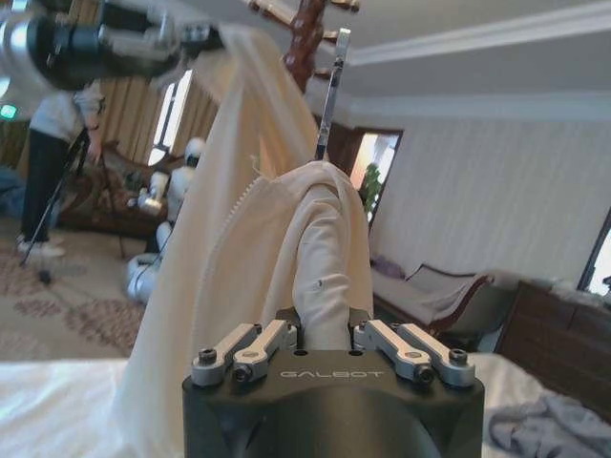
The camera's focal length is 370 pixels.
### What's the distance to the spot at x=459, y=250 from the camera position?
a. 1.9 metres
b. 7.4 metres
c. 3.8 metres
c

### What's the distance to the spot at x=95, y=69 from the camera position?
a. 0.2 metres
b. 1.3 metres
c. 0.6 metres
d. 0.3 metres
d

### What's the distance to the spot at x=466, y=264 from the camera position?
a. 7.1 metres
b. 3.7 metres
b

